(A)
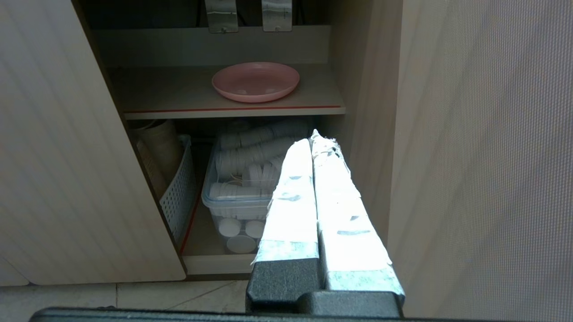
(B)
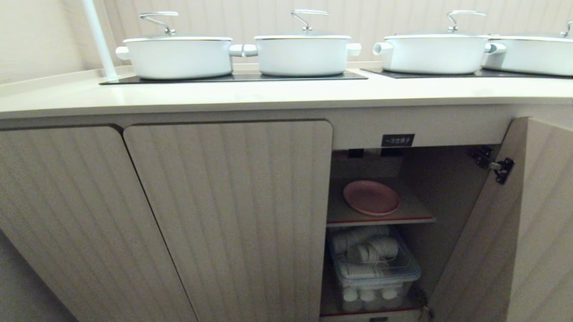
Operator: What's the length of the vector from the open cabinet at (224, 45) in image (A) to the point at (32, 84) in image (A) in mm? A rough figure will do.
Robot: The direct distance between the open cabinet at (224, 45) in image (A) and the point at (32, 84) in image (A) works out to 454 millimeters.
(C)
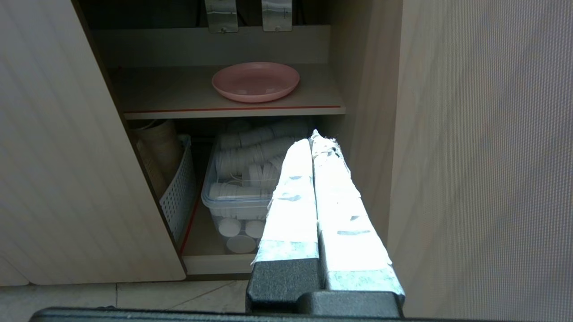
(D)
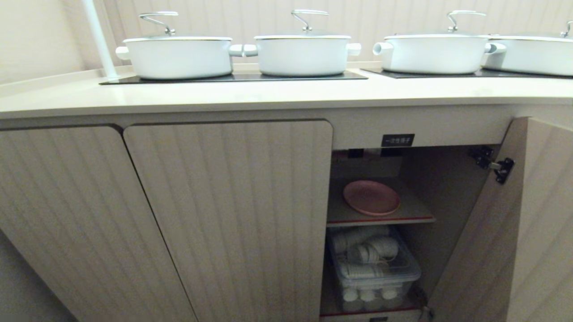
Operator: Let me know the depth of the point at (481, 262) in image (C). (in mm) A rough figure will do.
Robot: Relative to the camera, the point at (481, 262) in image (C) sits at a depth of 243 millimeters.
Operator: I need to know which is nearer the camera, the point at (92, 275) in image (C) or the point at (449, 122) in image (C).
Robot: Out of the point at (92, 275) in image (C) and the point at (449, 122) in image (C), closest to the camera is the point at (449, 122) in image (C).
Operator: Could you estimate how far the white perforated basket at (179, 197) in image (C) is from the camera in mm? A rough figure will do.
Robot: The distance between the lens and the white perforated basket at (179, 197) in image (C) is 825 millimeters.
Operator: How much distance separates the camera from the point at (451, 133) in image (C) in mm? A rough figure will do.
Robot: The point at (451, 133) in image (C) appears at a camera distance of 264 millimeters.
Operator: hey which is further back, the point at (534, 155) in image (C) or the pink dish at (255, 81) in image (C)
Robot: From the camera's viewpoint, the farther of the point at (534, 155) in image (C) and the pink dish at (255, 81) in image (C) is the pink dish at (255, 81) in image (C).
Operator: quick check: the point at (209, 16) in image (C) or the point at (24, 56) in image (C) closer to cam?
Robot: In the depth comparison of the point at (209, 16) in image (C) and the point at (24, 56) in image (C), the closer one is the point at (24, 56) in image (C).
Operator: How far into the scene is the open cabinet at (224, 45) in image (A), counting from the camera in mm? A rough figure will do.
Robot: Along the camera's viewing axis, the open cabinet at (224, 45) in image (A) is 770 millimeters out.
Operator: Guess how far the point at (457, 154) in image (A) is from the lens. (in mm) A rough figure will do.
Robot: The distance between the lens and the point at (457, 154) in image (A) is 260 millimeters.
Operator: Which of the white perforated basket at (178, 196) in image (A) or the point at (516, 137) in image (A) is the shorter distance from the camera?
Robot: From the camera's viewpoint, the closer of the white perforated basket at (178, 196) in image (A) and the point at (516, 137) in image (A) is the point at (516, 137) in image (A).
